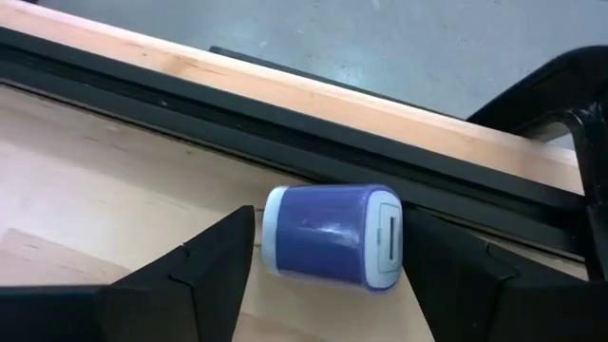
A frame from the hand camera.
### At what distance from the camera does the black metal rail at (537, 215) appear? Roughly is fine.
around 0.10m

